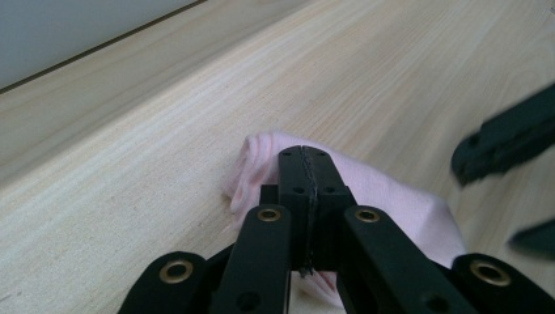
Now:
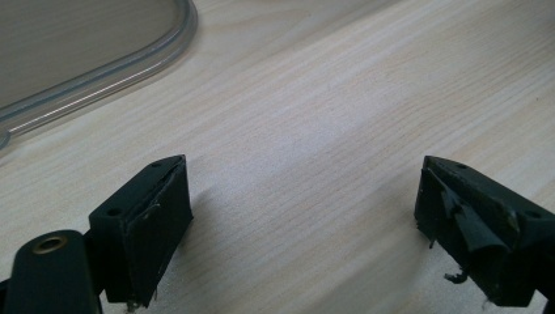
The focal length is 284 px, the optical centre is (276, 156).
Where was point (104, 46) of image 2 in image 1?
out of view
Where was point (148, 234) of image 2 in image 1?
on the gripper
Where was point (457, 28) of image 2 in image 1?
[119, 199]
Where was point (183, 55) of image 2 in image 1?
out of view
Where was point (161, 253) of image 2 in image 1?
on the gripper
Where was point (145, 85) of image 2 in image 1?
out of view
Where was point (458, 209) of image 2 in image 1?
on the gripper
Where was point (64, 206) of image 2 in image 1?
out of view
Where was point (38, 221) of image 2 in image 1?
out of view
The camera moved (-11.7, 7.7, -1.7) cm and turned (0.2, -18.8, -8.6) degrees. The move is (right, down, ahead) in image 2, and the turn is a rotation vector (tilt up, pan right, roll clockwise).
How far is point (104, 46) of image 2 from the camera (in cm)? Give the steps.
In image 1: out of view, so can't triangulate
Depth ~ 14.1 cm
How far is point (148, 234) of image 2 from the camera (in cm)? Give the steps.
In image 1: it moves with the camera, so can't triangulate
Depth ~ 6.6 cm
